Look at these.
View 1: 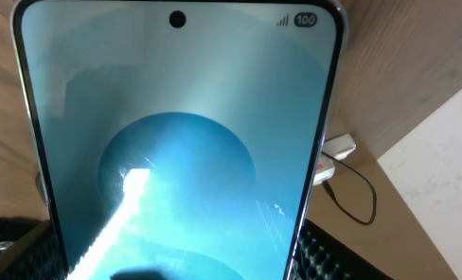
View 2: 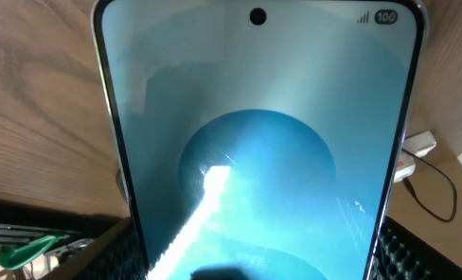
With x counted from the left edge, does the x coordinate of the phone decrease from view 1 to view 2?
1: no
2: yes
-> 1: no
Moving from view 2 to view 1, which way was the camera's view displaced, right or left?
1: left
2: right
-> 2: right
